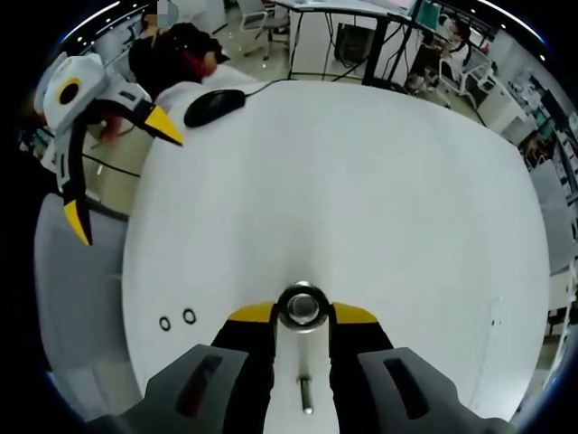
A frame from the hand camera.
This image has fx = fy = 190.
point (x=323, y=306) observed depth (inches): 4.9
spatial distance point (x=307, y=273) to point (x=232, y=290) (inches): 3.2
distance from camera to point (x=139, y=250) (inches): 7.6
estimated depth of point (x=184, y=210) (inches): 8.3
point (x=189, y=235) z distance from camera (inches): 7.9
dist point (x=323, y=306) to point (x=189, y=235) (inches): 6.7
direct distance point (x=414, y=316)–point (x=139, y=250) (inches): 14.1
